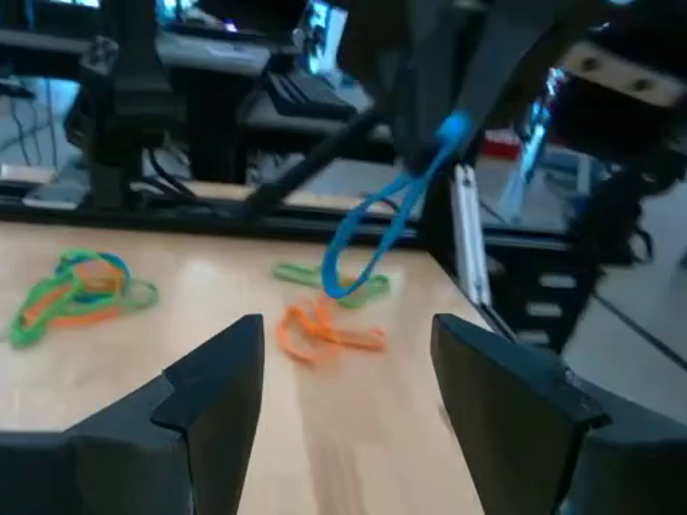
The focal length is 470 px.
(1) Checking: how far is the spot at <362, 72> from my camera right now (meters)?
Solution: 0.167 meters
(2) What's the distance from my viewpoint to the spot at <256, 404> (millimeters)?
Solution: 95 millimeters
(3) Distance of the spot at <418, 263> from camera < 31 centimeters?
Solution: no
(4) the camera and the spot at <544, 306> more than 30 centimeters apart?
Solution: yes
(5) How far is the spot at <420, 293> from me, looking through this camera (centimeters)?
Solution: 45.8 centimeters
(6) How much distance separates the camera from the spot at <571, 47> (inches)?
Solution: 6.0 inches
